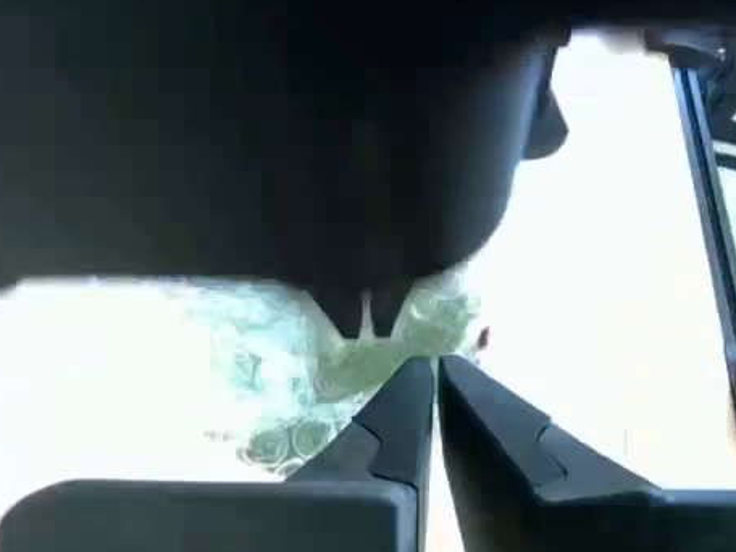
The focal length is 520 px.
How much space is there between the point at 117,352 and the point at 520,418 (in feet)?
0.71

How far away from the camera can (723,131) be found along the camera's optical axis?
610 millimetres

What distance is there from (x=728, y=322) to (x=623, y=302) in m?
0.06

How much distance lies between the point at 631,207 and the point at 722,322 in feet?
0.28

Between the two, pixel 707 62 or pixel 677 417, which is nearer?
pixel 677 417

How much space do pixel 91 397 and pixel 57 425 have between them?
0.65 inches

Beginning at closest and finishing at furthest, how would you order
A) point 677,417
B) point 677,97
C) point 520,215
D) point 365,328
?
point 365,328, point 677,417, point 520,215, point 677,97

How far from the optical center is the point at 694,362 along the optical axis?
0.27 m

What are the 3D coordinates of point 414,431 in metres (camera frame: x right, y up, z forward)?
(0.006, -0.021, 0.071)

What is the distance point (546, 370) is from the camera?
0.26m

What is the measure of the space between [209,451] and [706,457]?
0.23 m

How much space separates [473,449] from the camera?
66 millimetres

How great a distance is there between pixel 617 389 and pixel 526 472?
0.23m

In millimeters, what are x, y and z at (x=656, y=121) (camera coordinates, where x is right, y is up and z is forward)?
(211, 113, 381)

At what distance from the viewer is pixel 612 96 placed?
1.287ft

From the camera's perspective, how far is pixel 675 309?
0.952ft

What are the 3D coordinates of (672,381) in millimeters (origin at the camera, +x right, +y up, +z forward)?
(156, -54, 265)

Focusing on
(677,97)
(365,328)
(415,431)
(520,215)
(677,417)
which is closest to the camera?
(415,431)

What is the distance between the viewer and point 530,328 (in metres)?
0.27

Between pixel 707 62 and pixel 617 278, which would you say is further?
pixel 707 62

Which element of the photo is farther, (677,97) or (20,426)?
(677,97)

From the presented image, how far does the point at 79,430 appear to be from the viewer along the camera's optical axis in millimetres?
219

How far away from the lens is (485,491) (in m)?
0.06
